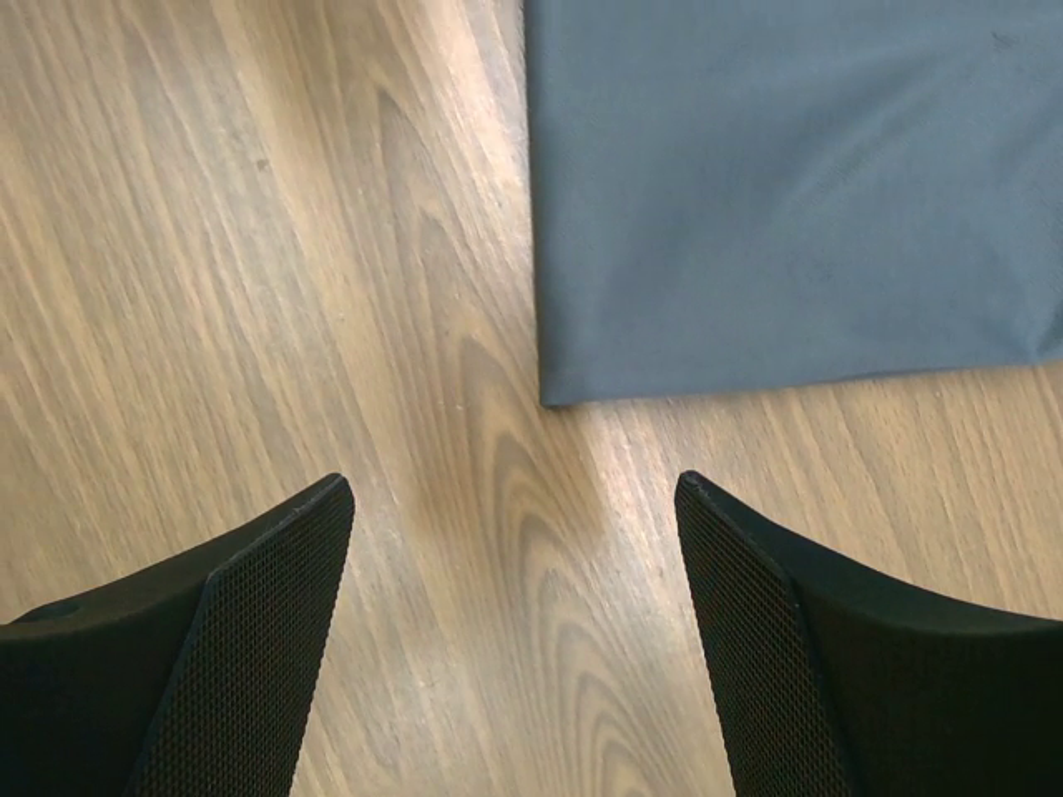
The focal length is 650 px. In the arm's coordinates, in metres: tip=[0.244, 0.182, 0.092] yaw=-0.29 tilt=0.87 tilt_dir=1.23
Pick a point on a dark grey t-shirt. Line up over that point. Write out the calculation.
Dark grey t-shirt: pixel (788, 191)
Where the gripper would land: (505, 458)
Offset right in the picture ≈ 0.095 m
Offset up in the picture ≈ 0.089 m
Picture right, in the arm's axes = (cos(yaw), sin(yaw)) = (cos(-0.29), sin(-0.29)) = (0.958, -0.286)
Picture up, in the arm's axes = (-sin(yaw), cos(yaw)) = (0.286, 0.958)
Move = offset right * picture right + offset up * picture up = 0.095 * (0.958, -0.286) + 0.089 * (0.286, 0.958) = (0.116, 0.058) m
Goal = tip + move = (0.244, 0.182) + (0.116, 0.058) = (0.360, 0.240) m
Length of the move = sqrt(0.116^2 + 0.058^2) = 0.130 m
Already lined up (within 0.02 m)? 0.130 >= 0.02, so no
